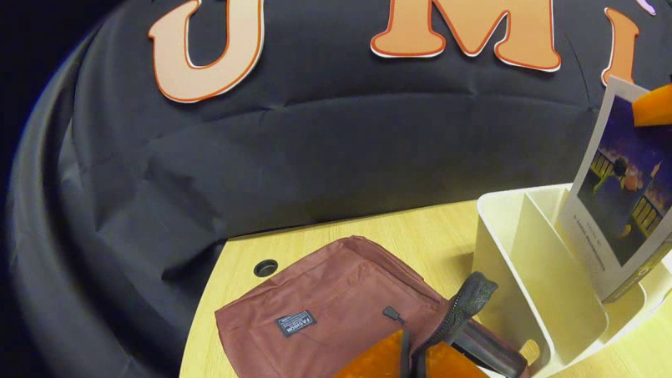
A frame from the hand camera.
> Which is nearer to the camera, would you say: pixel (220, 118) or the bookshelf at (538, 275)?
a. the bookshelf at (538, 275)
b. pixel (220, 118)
a.
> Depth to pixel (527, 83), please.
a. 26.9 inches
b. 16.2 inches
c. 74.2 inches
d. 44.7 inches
b.
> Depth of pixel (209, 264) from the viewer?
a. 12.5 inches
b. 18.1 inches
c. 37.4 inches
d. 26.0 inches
d.
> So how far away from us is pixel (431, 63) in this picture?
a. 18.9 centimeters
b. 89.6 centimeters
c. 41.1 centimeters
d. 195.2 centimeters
c.
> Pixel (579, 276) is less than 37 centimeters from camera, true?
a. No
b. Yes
b.
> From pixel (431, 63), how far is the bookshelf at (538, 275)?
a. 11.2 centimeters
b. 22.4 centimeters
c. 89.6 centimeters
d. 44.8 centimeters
d.
